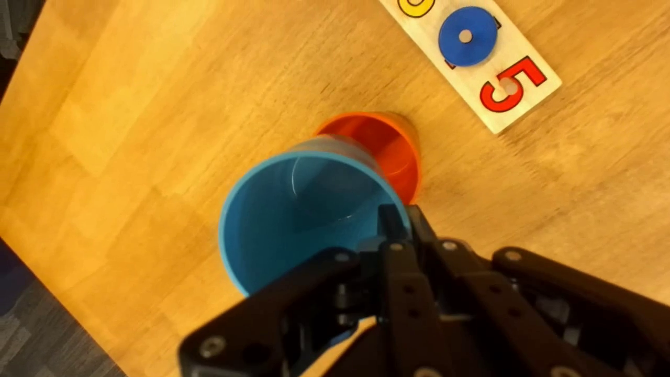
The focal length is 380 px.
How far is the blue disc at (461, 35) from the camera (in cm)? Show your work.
Actual size ~ 3.8 cm
Edge pixels: (439, 29), (495, 44)
Size in the image = sqrt((495 - 439)**2 + (44 - 29)**2) = 58 px
Distance = focal length * actual size / size in the image = 380 * 3.8 / 58 = 24.9 cm
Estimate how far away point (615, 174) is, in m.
0.28
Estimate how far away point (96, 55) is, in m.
0.38
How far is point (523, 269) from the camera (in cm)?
11.4
